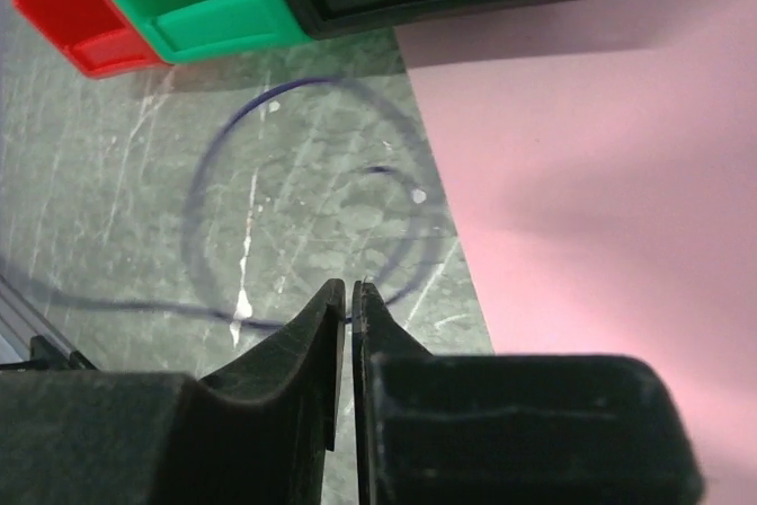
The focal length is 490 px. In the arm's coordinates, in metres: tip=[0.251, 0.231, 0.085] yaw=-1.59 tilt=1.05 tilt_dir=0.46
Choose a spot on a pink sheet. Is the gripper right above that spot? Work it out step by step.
Pink sheet: pixel (629, 107)
Where the gripper would land: (467, 276)
Offset right in the image ≈ 0.063 m
Offset up in the image ≈ 0.061 m
Image right, in the arm's axes = (cos(yaw), sin(yaw)) = (cos(-1.59), sin(-1.59)) = (-0.019, -1.000)
Image up, in the arm's axes = (-sin(yaw), cos(yaw)) = (1.000, -0.019)
Move = offset right · image right + offset up · image up = 0.063 · (-0.019, -1.000) + 0.061 · (1.000, -0.019) = (0.060, -0.064) m
Goal = tip + move = (0.251, 0.231) + (0.060, -0.064) = (0.311, 0.167) m
Distance to move = √(0.060² + (-0.064)²) = 0.088 m
Lined up (within 0.02 m)? 0.088 ≥ 0.02, so no
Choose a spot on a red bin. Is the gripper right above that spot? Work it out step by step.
Red bin: pixel (62, 2)
Where the gripper would land: (467, 276)
Offset right in the image ≈ -0.284 m
Offset up in the image ≈ 0.182 m
Image right, in the arm's axes = (cos(yaw), sin(yaw)) = (cos(-1.59), sin(-1.59)) = (-0.019, -1.000)
Image up, in the arm's axes = (-sin(yaw), cos(yaw)) = (1.000, -0.019)
Move = offset right · image right + offset up · image up = -0.284 · (-0.019, -1.000) + 0.182 · (1.000, -0.019) = (0.187, 0.281) m
Goal = tip + move = (0.251, 0.231) + (0.187, 0.281) = (0.438, 0.512) m
Distance to move = √(0.187² + 0.281²) = 0.338 m
Lined up (within 0.02 m)? 0.338 ≥ 0.02, so no
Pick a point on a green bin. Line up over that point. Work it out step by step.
Green bin: pixel (205, 14)
Where the gripper would land: (467, 276)
Offset right in the image ≈ -0.118 m
Offset up in the image ≈ 0.129 m
Image right, in the arm's axes = (cos(yaw), sin(yaw)) = (cos(-1.59), sin(-1.59)) = (-0.019, -1.000)
Image up, in the arm's axes = (-sin(yaw), cos(yaw)) = (1.000, -0.019)
Move = offset right · image right + offset up · image up = -0.118 · (-0.019, -1.000) + 0.129 · (1.000, -0.019) = (0.131, 0.116) m
Goal = tip + move = (0.251, 0.231) + (0.131, 0.116) = (0.382, 0.347) m
Distance to move = √(0.131² + 0.116²) = 0.175 m
Lined up to begin with (within 0.02 m)? 0.175 ≥ 0.02, so no
